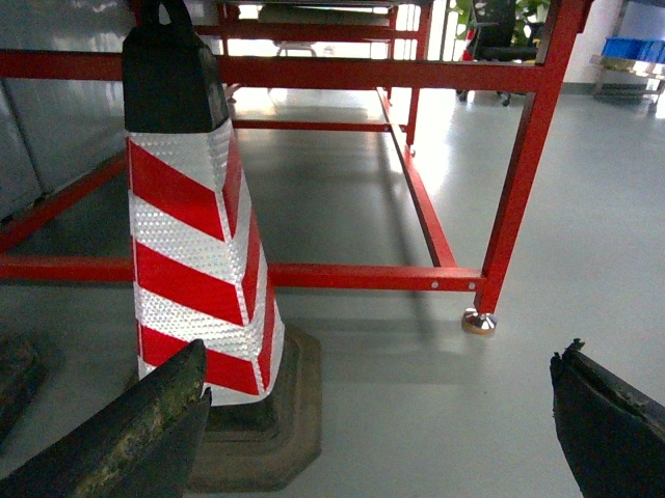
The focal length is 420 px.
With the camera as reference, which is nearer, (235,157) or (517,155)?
(235,157)

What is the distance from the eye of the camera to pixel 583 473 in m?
0.09

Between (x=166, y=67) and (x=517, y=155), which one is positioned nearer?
(x=166, y=67)

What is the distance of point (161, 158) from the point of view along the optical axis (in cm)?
48.2

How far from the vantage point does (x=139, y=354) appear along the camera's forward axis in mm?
598

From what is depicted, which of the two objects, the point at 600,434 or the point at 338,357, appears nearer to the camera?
the point at 600,434

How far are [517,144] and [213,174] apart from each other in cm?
53.2

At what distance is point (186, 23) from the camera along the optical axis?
449 millimetres

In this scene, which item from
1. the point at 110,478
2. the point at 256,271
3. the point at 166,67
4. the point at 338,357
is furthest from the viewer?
the point at 338,357

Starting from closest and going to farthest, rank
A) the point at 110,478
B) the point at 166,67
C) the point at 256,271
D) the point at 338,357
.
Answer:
the point at 110,478
the point at 166,67
the point at 256,271
the point at 338,357

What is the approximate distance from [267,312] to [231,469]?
0.24 meters

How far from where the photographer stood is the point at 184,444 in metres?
0.09

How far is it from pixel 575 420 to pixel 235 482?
64.1 cm

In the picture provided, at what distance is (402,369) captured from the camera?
83.4cm

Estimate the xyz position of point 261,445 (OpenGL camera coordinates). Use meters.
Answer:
(-0.125, -0.296, -0.651)

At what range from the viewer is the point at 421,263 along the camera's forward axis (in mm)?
1162

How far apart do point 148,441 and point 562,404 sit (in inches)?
3.45

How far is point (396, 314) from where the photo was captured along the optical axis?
38.48 inches

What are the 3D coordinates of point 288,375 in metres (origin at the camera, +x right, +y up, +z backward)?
(-0.097, -0.217, -0.765)

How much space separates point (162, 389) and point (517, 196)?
786mm

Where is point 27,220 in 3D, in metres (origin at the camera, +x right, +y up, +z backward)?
(-0.815, 0.096, -1.073)

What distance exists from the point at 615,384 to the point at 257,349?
0.57 metres

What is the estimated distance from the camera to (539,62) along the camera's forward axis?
25.54 inches
